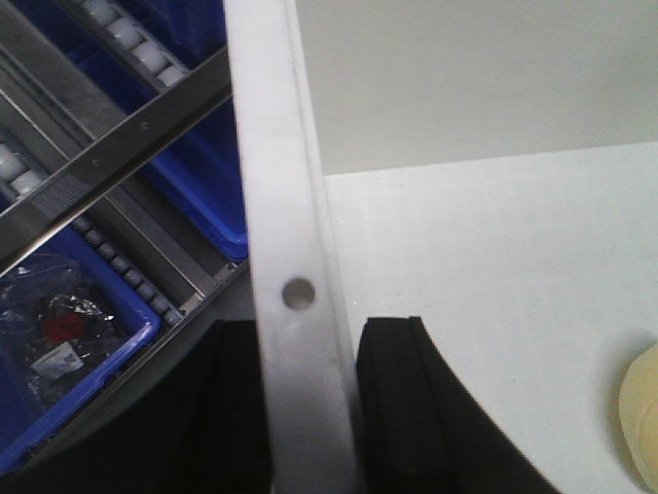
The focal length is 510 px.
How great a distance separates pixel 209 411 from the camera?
0.267 ft

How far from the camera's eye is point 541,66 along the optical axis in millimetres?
258

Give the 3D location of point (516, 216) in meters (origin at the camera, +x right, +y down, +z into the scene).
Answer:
(0.130, -0.005, 0.336)

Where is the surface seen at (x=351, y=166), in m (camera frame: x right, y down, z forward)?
(0.022, -0.038, 0.337)

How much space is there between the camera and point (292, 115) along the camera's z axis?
0.333 ft

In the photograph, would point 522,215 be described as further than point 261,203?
Yes

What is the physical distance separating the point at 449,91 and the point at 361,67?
0.178 feet

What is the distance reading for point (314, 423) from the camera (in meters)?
0.080

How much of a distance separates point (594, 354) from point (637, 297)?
0.050 meters

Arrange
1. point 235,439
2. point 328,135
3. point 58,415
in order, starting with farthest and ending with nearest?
point 58,415 > point 328,135 > point 235,439

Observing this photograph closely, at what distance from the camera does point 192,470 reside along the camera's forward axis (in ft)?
0.233

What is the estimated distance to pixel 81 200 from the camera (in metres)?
0.419

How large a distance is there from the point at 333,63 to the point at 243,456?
0.196 meters

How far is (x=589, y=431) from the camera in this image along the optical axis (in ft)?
0.968

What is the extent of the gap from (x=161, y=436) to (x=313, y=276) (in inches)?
1.31

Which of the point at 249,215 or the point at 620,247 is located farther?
the point at 620,247

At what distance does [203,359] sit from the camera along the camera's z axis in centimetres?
9.0

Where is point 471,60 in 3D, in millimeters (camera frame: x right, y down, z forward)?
(74, -78, 245)

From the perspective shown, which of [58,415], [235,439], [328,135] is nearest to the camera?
[235,439]

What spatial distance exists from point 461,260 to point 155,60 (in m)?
0.374

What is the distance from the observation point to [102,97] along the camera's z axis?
0.440 meters

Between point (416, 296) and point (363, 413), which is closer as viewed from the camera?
point (363, 413)

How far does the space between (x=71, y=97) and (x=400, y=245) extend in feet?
1.008
